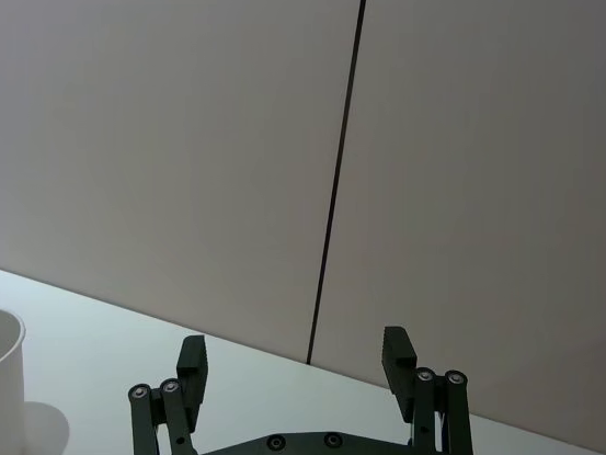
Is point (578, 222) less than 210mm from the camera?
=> no
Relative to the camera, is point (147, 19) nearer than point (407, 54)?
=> no
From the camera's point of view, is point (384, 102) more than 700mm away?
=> no
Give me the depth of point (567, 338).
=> ~376mm
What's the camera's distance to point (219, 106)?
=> ~396mm
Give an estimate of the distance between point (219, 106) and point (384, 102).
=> ~150mm
